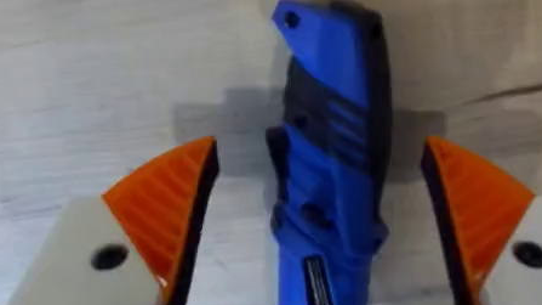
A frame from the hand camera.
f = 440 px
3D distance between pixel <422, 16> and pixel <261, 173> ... 10.8cm.
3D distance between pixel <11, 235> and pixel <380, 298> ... 21.3cm.
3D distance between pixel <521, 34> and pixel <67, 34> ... 20.4cm.
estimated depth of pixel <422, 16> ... 18.7cm.
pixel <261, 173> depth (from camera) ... 23.0cm.
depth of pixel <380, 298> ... 25.7cm.
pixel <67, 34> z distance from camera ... 21.0cm.
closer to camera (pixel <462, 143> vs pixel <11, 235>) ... Pixel <462, 143>.
